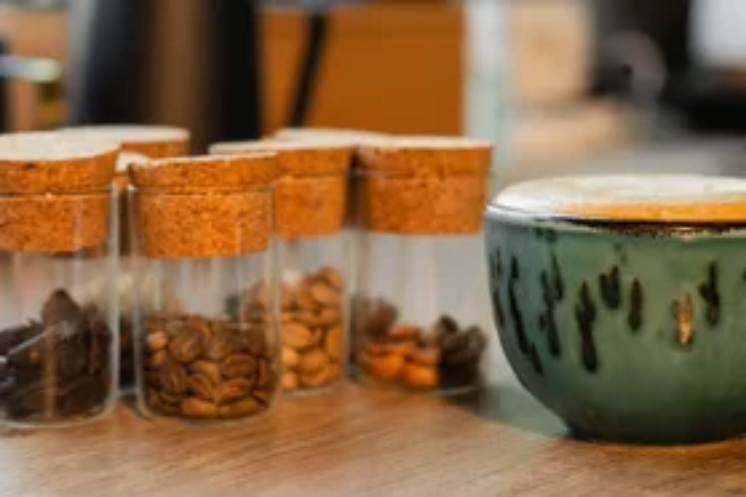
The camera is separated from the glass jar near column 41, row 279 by 85 centimeters.
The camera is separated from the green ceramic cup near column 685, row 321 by 78 centimeters.
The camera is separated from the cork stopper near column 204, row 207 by 82 centimeters.
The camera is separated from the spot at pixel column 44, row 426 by 83 centimeters.
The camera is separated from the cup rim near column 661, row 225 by 77 centimeters.
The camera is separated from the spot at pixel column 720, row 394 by 79 centimeters.
